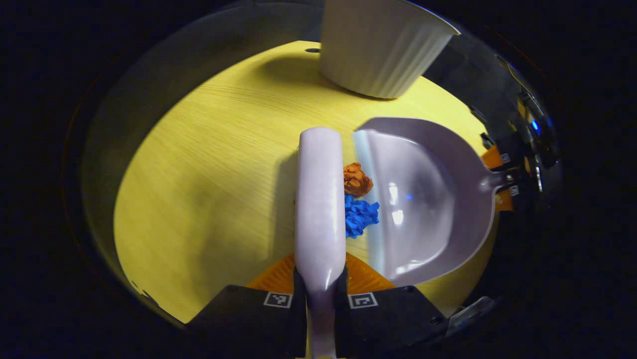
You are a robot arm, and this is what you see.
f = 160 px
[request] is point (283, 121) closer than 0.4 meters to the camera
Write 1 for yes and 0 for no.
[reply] 1
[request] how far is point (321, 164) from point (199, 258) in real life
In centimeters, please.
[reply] ~18.4 centimeters
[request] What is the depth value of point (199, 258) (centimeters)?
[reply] ~12.7 centimeters
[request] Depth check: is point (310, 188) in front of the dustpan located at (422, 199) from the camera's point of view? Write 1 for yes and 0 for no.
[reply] 1
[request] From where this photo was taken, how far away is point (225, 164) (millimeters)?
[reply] ~159 millimeters
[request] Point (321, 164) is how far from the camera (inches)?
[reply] ~5.0 inches
